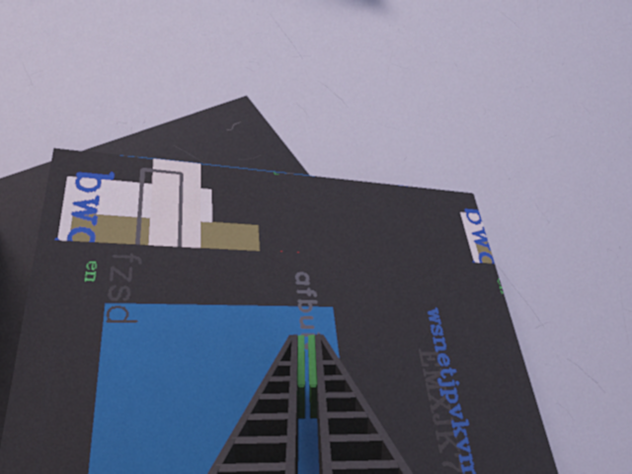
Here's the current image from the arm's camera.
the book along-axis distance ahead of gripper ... 1.6 centimeters
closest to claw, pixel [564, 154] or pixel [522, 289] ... Pixel [522, 289]
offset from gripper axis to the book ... Left by 2.8 centimeters / up by 1.0 centimeters
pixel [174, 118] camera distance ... 21.6 centimeters
